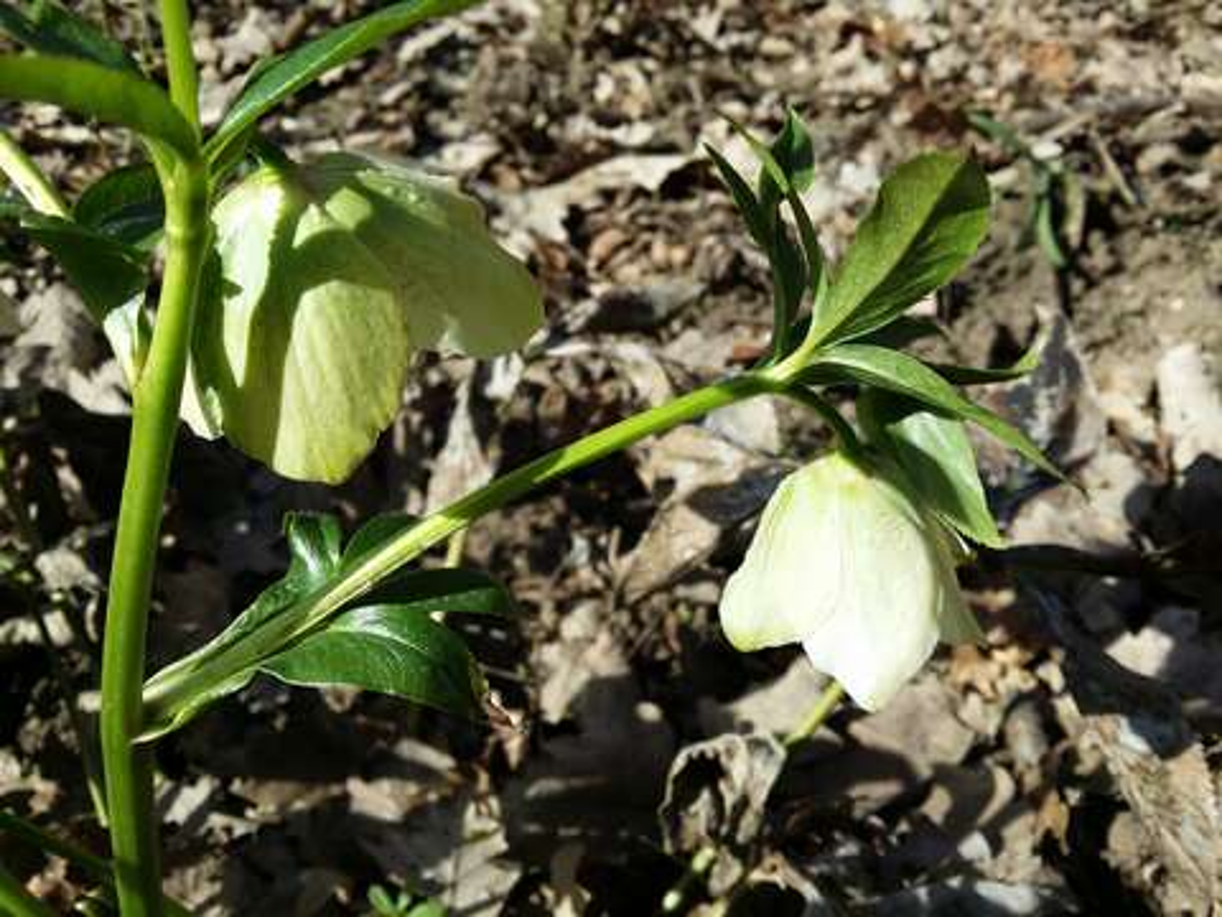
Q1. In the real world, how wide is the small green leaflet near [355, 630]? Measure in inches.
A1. ~1.3 inches

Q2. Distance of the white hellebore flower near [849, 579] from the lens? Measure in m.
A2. ~0.373 meters

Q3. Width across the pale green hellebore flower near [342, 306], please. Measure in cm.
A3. ~6.1 centimeters

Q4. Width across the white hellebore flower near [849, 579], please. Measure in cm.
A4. ~4.6 centimeters

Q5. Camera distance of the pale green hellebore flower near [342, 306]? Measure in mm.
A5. ~333 millimeters

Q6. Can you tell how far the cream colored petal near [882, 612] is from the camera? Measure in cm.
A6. ~37.2 centimeters

